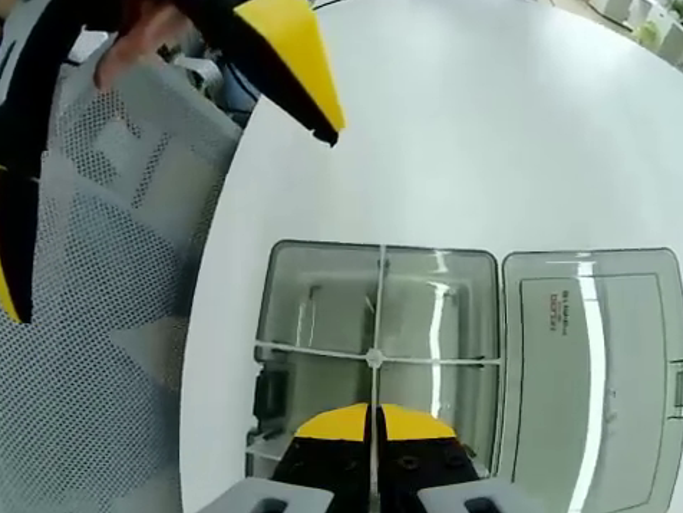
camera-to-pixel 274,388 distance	140 mm
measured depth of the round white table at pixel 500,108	238 mm
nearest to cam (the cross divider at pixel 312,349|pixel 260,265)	the cross divider at pixel 312,349
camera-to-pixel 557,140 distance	217 mm
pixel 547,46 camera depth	286 mm
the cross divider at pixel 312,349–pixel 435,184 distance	145 mm
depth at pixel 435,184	213 mm
